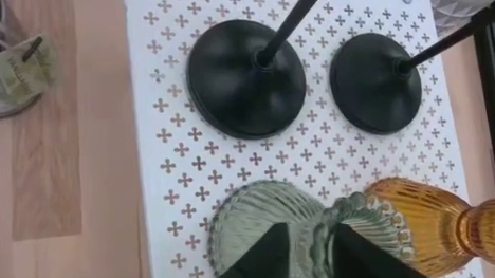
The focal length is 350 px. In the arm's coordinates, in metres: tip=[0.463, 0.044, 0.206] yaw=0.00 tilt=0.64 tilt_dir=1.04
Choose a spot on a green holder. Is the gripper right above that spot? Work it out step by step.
Green holder: pixel (255, 217)
Where the gripper would land: (205, 239)
Gap right in the image ≈ 0.004 m
Gap up in the image ≈ 0.011 m
Image right, in the arm's axes = (cos(yaw), sin(yaw)) = (cos(0.00), sin(0.00)) = (1.000, 0.000)
Image up, in the arm's axes = (-sin(yaw), cos(yaw)) = (0.000, 1.000)
Move = gap right × image right + gap up × image up = 0.004 × (1.000, 0.000) + 0.011 × (0.000, 1.000) = (0.004, 0.011) m
Target = tip + move = (0.463, 0.044) + (0.004, 0.011) = (0.467, 0.055) m
Length of the move = √(0.004² + 0.011²) = 0.012 m
Lined up (within 0.02 m)? 0.012 < 0.02, so yes
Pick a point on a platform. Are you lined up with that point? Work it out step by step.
Platform: pixel (151, 114)
Where the gripper would land: (205, 239)
Gap right in the image ≈ -0.051 m
Gap up in the image ≈ 0.062 m
Image right, in the arm's axes = (cos(yaw), sin(yaw)) = (cos(0.00), sin(0.00)) = (1.000, 0.000)
Image up, in the arm's axes = (-sin(yaw), cos(yaw)) = (0.000, 1.000)
Move = gap right × image right + gap up × image up = -0.051 × (1.000, 0.000) + 0.062 × (0.000, 1.000) = (-0.051, 0.062) m
Target = tip + move = (0.463, 0.044) + (-0.051, 0.062) = (0.412, 0.106) m
Length of the move = √((-0.051)² + 0.062²) = 0.080 m
Lined up (within 0.02 m)? 0.080 ≥ 0.02, so no
